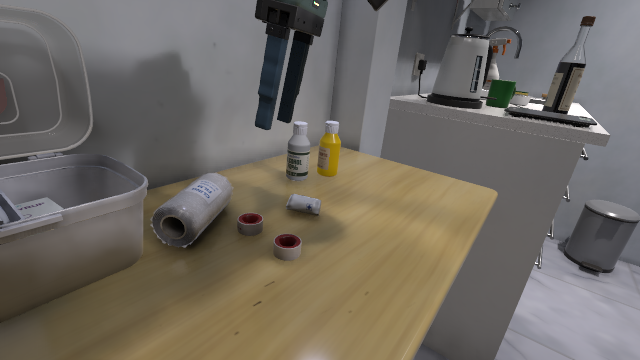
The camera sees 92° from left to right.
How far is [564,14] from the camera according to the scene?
6.104 ft

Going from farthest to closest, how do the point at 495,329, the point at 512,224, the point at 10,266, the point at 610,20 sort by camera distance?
1. the point at 610,20
2. the point at 495,329
3. the point at 512,224
4. the point at 10,266

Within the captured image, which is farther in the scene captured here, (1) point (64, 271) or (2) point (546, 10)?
(2) point (546, 10)

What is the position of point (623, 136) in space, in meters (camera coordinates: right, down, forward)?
(1.798, -0.258, 1.837)

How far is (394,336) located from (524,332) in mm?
1446

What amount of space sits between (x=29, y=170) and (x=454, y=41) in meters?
1.062

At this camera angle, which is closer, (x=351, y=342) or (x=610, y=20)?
(x=351, y=342)

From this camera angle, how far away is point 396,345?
0.869 feet

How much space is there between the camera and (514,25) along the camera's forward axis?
2.014 meters

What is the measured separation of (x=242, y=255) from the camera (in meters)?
0.360

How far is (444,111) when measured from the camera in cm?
97.5

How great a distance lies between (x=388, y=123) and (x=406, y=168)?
407 millimetres

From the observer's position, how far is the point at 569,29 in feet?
6.114

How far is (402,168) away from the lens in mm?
725

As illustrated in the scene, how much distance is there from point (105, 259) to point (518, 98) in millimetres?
1514

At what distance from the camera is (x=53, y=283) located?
0.267m

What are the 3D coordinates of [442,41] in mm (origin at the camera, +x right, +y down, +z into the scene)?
(564, -638, 1428)

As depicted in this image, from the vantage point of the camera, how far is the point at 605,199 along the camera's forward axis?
1956 millimetres

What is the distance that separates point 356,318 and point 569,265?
7.213ft

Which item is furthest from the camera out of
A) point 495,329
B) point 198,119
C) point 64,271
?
point 495,329

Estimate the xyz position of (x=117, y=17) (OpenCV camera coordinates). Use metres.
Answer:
(-0.262, -0.210, 0.401)

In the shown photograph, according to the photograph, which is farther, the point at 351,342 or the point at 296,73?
the point at 296,73

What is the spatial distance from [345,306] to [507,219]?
843 millimetres
